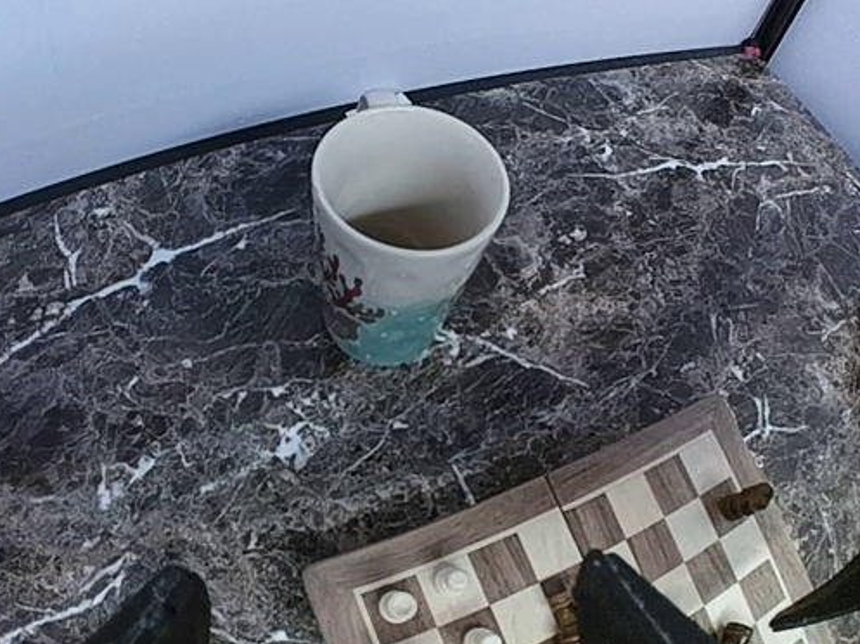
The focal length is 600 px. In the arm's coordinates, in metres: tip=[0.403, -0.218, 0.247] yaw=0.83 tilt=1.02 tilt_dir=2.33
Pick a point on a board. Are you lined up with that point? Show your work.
Board: at (639, 501)
Where the gripper would land if lowered vertically: (343, 620)
Gap right in the picture ≈ 0.170 m
Gap up in the picture ≈ 0.058 m
Picture right, in the arm's axes = (cos(yaw), sin(yaw)) = (cos(0.83), sin(0.83)) = (0.675, 0.738)
Picture up, in the arm's axes = (-sin(yaw), cos(yaw)) = (-0.738, 0.675)
Move = gap right × picture right + gap up × picture up = 0.170 × (0.675, 0.738) + 0.058 × (-0.738, 0.675) = (0.072, 0.165) m
New position = tip + move = (0.403, -0.218) + (0.072, 0.165) = (0.475, -0.053) m
Distance to move = √(0.072² + 0.165²) = 0.180 m
Lined up (within 0.02 m)? 0.180 ≥ 0.02, so no
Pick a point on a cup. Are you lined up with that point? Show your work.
Cup: at (412, 189)
Where the gripper would land if lowered vertically: (343, 620)
Gap right in the picture ≈ 0.030 m
Gap up in the picture ≈ 0.216 m
Picture right, in the arm's axes = (cos(yaw), sin(yaw)) = (cos(0.83), sin(0.83)) = (0.675, 0.738)
Picture up, in the arm's axes = (-sin(yaw), cos(yaw)) = (-0.738, 0.675)
Move = gap right × picture right + gap up × picture up = 0.030 × (0.675, 0.738) + 0.216 × (-0.738, 0.675) = (-0.139, 0.168) m
New position = tip + move = (0.403, -0.218) + (-0.139, 0.168) = (0.264, -0.050) m
Distance to move = √((-0.139)² + 0.168²) = 0.218 m
Lined up (within 0.02 m)? 0.218 ≥ 0.02, so no
